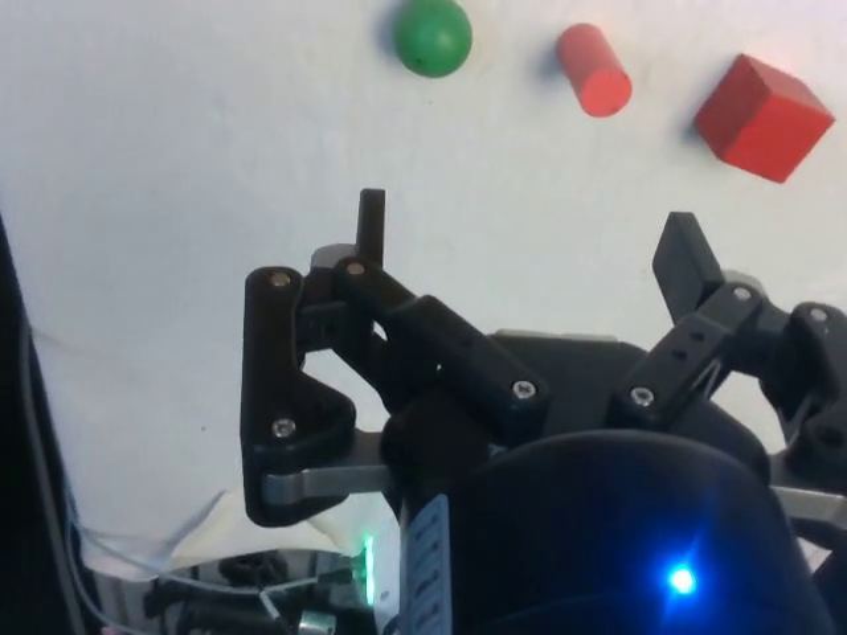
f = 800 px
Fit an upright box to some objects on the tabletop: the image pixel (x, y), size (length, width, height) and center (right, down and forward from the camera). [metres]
1. red cylinder: [601, 85], [0.030, 0.027, 0.062], [0.094, -0.143, 0.459] m
2. red cube: [761, 119], [0.052, 0.051, 0.049], [0.204, -0.124, 0.495] m

